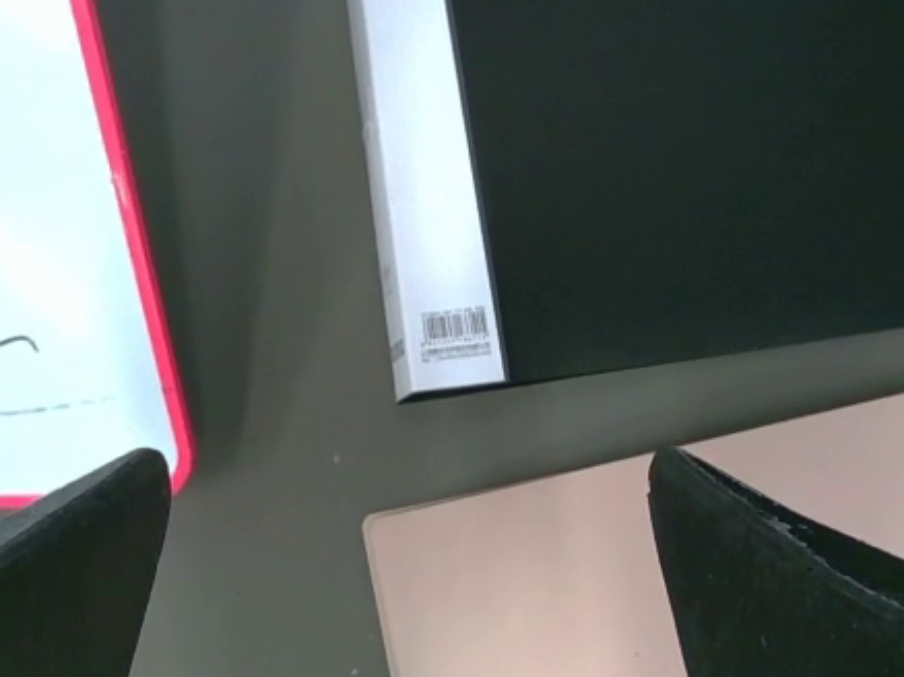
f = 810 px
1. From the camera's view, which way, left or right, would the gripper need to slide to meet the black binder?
right
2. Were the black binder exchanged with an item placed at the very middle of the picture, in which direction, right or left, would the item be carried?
right
